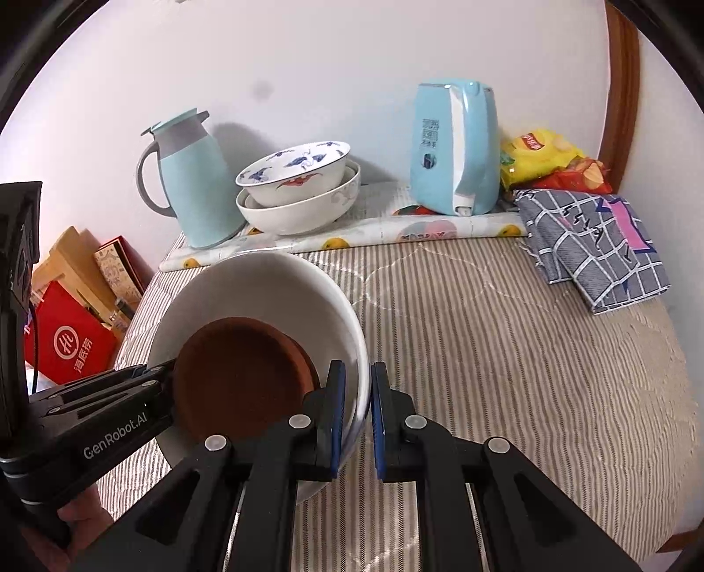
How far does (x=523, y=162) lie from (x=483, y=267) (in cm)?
21.9

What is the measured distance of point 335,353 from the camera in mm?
130

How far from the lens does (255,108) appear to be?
36.8 centimetres

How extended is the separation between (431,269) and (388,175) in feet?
0.842

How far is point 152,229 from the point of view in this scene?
0.541 meters

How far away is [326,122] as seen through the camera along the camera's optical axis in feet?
1.310

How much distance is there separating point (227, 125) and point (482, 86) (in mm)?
429

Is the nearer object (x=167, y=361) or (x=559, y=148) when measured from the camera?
(x=167, y=361)

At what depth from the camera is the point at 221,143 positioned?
0.408m

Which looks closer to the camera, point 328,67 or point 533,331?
point 533,331

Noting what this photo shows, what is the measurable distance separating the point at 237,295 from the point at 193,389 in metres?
0.058

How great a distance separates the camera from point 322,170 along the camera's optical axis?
12.41 inches

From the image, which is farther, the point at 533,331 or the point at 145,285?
the point at 145,285

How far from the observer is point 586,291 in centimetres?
22.5

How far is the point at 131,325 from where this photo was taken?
1.116 feet

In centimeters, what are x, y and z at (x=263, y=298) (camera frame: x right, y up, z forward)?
(-5.1, 0.1, 14.3)

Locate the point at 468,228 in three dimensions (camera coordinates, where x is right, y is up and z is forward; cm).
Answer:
(14.7, 9.5, 33.2)

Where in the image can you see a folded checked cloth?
[594,247]
